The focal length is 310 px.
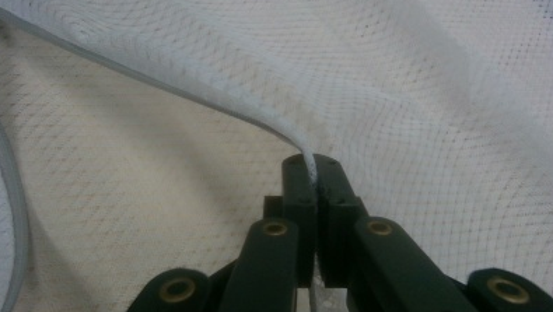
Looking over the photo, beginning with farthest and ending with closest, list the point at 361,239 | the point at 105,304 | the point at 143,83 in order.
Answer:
the point at 143,83 → the point at 105,304 → the point at 361,239

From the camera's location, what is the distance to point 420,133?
190mm

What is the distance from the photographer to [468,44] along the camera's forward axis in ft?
0.725

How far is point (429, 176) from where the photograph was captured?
0.181 metres

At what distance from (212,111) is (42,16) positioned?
99 mm

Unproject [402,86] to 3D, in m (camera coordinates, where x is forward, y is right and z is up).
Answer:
(0.203, 0.085, 0.047)

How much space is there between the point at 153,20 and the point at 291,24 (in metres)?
0.088

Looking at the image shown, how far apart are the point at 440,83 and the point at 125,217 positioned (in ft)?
0.680

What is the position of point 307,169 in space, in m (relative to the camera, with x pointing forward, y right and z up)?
(0.098, 0.010, -0.005)

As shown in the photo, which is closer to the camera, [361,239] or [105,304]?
[361,239]

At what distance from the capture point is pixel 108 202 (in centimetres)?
14.1

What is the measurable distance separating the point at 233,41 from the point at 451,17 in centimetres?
17.0

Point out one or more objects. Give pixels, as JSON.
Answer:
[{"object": "white mesh laundry bag", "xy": [437, 95]}]

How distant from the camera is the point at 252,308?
1.93 inches

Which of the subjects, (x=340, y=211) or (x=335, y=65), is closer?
(x=340, y=211)

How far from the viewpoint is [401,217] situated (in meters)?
0.171

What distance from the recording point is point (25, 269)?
0.398 feet

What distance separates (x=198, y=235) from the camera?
0.144 metres
